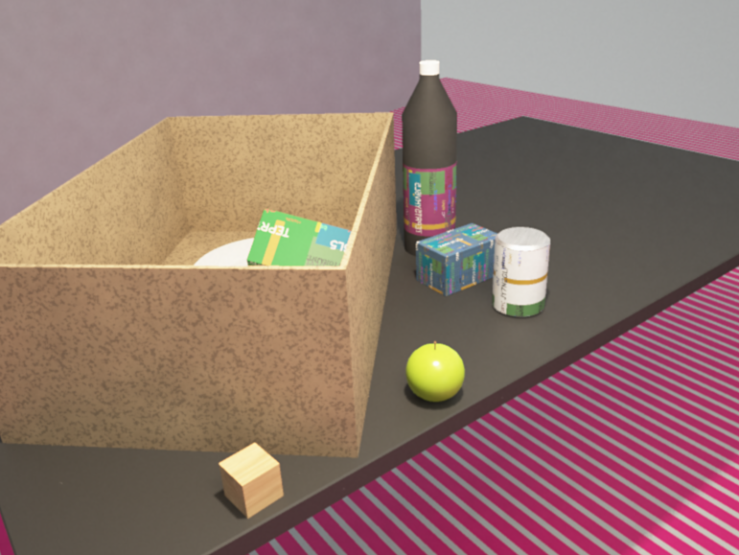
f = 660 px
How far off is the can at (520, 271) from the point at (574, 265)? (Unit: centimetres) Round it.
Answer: 21 centimetres
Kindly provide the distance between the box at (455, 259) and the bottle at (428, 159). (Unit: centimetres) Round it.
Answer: 17 centimetres
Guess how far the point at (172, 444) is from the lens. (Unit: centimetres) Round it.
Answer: 71 centimetres
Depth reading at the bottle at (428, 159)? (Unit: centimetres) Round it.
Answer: 104 centimetres
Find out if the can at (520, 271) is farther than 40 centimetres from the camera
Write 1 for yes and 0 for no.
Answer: 1
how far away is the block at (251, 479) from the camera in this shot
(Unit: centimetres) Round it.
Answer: 62 centimetres
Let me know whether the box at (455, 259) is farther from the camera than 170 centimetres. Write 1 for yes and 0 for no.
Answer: 0
